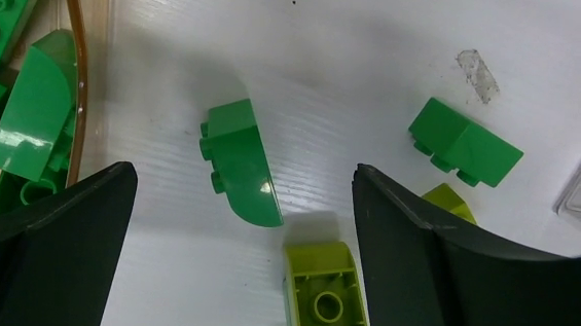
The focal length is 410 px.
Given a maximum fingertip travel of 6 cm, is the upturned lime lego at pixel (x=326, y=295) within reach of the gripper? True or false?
false
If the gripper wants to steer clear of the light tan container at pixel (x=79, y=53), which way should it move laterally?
right
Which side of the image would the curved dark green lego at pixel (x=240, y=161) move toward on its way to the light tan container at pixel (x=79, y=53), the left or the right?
left
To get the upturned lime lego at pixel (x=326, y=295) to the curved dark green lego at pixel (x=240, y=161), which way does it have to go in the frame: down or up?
up
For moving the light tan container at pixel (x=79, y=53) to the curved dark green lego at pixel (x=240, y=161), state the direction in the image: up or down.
down
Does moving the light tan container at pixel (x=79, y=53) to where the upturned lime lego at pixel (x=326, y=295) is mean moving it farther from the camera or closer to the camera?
farther
